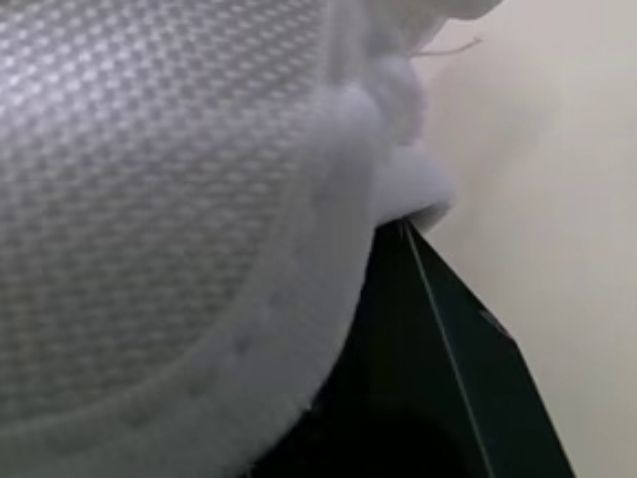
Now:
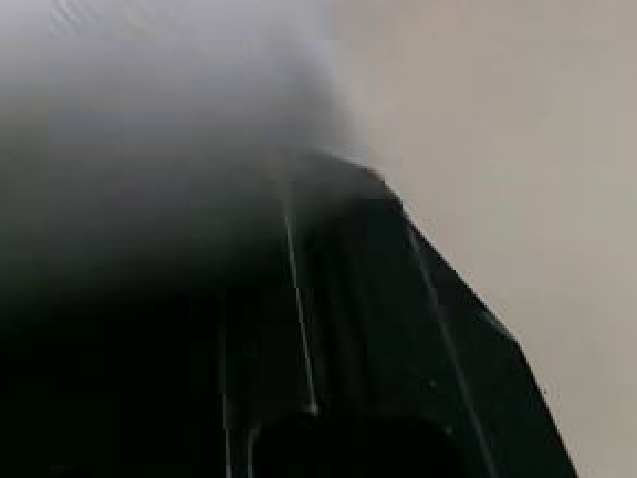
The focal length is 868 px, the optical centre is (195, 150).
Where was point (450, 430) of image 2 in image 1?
on the gripper
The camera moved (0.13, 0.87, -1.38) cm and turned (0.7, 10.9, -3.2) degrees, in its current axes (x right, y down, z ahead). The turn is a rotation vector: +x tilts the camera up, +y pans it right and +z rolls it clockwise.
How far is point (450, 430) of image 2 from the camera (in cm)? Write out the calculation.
Match in image 1: it moves with the camera, so can't triangulate
Depth: about 5.9 cm
